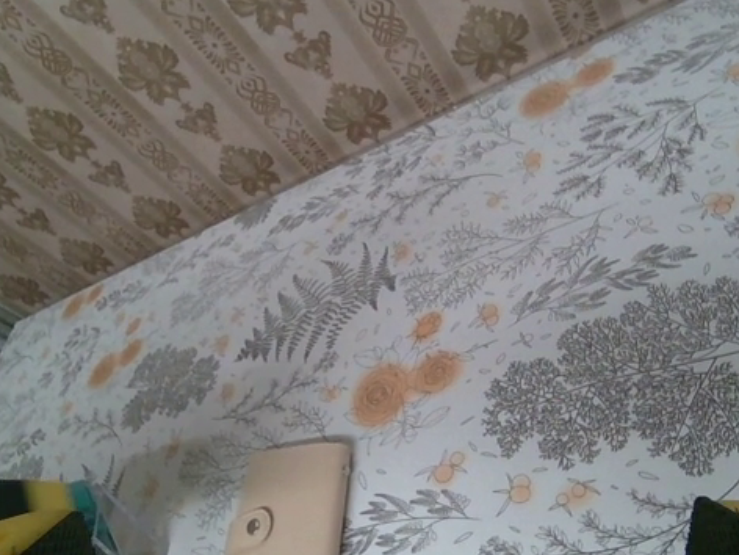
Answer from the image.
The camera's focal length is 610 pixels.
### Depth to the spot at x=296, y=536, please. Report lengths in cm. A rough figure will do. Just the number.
35

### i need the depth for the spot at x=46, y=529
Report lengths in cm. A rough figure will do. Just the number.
8

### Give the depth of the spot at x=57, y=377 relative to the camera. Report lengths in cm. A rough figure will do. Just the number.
69

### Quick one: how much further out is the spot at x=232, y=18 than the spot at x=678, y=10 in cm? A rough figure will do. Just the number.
8

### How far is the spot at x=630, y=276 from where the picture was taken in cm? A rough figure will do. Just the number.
35

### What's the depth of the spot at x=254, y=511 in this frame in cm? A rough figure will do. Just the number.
38

